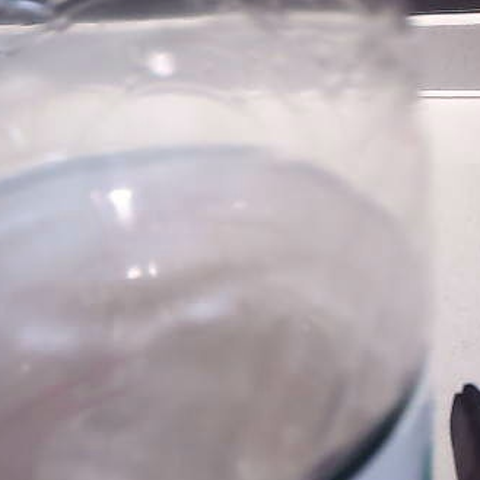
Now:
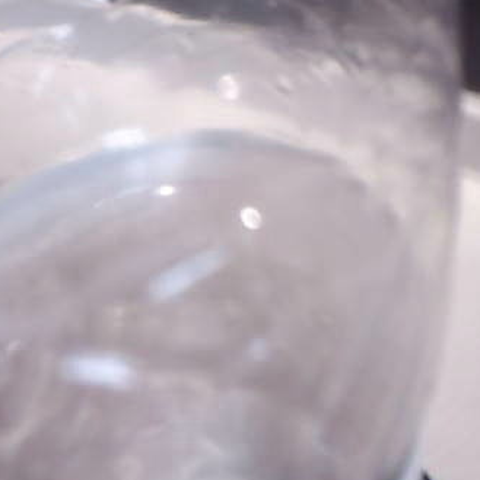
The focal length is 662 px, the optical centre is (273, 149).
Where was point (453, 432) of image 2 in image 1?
out of view
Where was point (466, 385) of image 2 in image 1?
out of view
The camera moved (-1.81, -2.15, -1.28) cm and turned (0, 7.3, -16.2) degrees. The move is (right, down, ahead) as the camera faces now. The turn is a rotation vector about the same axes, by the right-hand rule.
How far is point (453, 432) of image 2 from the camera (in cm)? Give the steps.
Match in image 1: out of view, so can't triangulate
Estimated depth ≈ 27.3 cm
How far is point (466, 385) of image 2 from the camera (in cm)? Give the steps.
Match in image 1: out of view, so can't triangulate
Estimated depth ≈ 30.0 cm
